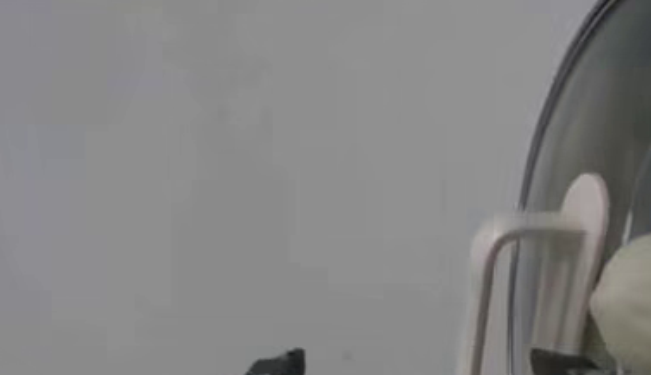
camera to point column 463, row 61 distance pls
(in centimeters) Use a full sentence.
From the viewpoint of this photo, point column 463, row 61 is 56.3 cm away.
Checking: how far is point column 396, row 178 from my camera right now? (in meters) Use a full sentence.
The z-distance from the camera to point column 396, row 178 is 0.555 m.
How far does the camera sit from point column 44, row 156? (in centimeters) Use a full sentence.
The depth of point column 44, row 156 is 56.9 cm.
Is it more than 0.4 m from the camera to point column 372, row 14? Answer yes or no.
yes
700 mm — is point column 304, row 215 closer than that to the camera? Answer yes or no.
yes
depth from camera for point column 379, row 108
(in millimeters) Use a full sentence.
The z-distance from the camera to point column 379, row 108 is 560 mm.
